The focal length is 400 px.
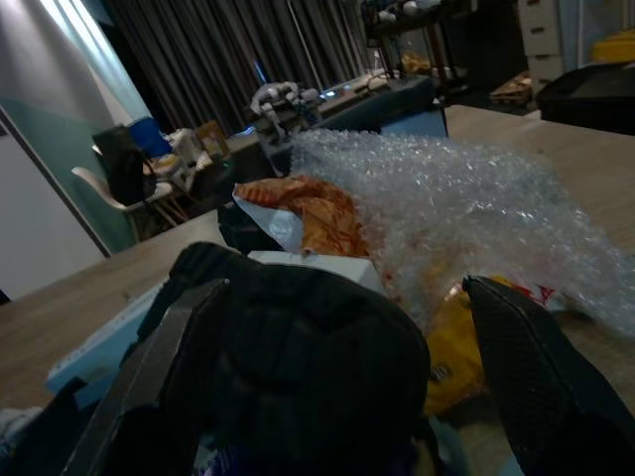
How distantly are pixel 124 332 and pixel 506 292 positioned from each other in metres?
0.287

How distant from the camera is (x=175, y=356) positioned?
71mm

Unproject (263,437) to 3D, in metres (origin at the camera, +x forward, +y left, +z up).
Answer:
(0.141, 0.019, -0.071)

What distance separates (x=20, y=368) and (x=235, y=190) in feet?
1.074

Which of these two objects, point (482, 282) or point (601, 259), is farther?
point (601, 259)

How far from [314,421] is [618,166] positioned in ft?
1.026

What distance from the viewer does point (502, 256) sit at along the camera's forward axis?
177 mm

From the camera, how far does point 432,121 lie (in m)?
0.450

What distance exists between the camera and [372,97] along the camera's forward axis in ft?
1.472

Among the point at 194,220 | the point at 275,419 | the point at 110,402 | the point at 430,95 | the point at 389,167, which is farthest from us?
the point at 194,220

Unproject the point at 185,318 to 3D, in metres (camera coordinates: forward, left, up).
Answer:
(0.081, 0.027, -0.017)

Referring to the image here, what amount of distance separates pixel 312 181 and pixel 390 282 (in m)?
0.109

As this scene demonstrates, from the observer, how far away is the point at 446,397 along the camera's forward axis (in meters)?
0.168

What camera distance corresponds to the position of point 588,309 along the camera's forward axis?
16.5 cm

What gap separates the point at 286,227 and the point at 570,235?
0.506ft

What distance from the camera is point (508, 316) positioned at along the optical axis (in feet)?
0.281

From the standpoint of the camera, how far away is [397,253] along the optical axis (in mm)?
197

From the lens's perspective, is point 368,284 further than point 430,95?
No

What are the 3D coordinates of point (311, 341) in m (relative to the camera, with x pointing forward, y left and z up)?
(0.150, 0.002, -0.040)

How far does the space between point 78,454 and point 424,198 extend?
0.191 meters

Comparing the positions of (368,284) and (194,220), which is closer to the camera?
(368,284)

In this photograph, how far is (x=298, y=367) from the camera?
14.7 cm

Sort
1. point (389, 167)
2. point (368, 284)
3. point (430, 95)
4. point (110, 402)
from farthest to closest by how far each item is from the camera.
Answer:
point (430, 95), point (389, 167), point (368, 284), point (110, 402)
